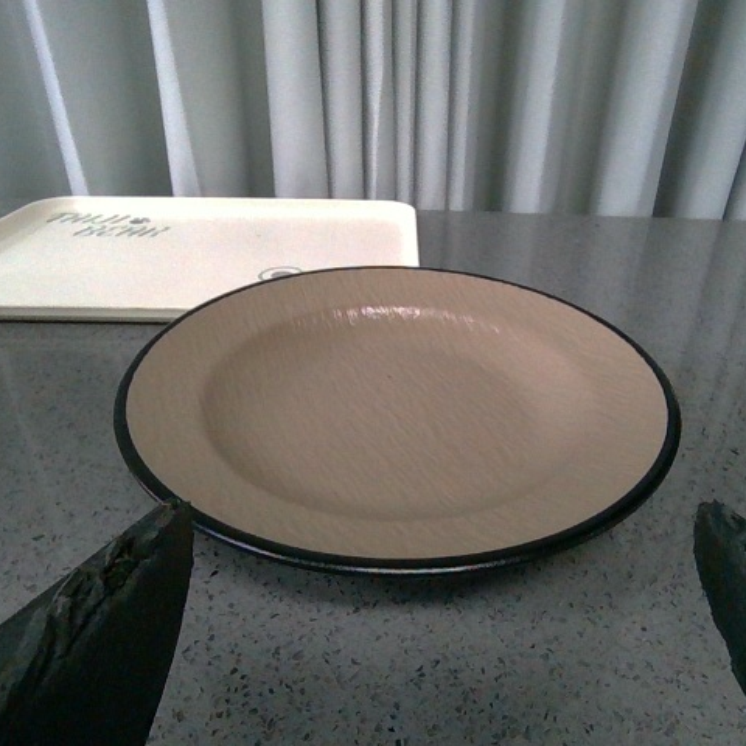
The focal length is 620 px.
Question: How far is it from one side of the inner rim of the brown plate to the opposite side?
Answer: Around 20.2cm

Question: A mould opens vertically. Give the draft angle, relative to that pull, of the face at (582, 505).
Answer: Around 67 deg

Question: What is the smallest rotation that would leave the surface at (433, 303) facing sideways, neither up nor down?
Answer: Around 53 deg

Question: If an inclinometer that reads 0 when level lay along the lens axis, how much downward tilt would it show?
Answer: Around 30 deg

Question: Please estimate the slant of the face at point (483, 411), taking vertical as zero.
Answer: Around 81 deg

